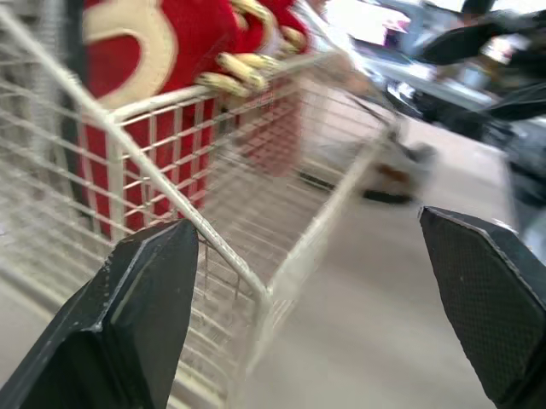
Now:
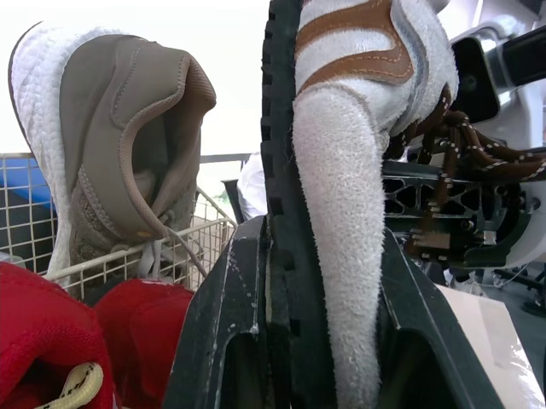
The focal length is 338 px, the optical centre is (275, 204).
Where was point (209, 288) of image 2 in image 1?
on the gripper
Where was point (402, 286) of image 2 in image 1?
on the gripper
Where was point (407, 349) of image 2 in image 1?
on the gripper
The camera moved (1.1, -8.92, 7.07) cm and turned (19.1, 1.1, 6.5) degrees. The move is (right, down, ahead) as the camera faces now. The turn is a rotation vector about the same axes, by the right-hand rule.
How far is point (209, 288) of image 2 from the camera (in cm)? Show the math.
In image 1: it moves with the camera, so can't triangulate
Estimated depth ≈ 6.6 cm
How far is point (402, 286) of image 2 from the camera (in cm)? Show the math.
In image 1: it moves with the camera, so can't triangulate
Estimated depth ≈ 6.3 cm
